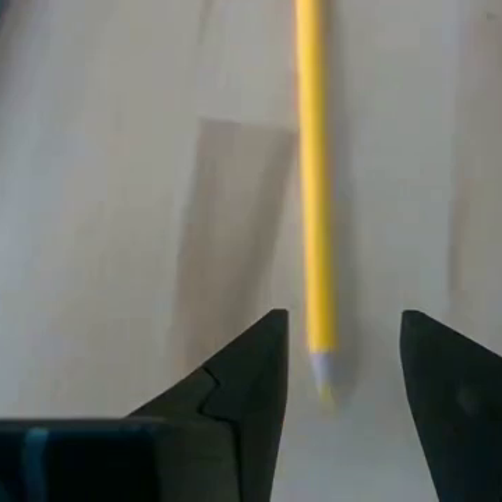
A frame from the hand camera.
How far is the long yellow pencil at (311, 181) beyond where the jaws currently end, along the gripper axis?
A: 1.7 inches B: 3.6 inches
A: 1.7 inches
Across and up/down, how far is the long yellow pencil at (311, 181) from where the TCP is pointing?
A: 0.4 inches left, 1.1 inches down B: 0.4 inches left, 1.1 inches up
B: 0.4 inches left, 1.1 inches up
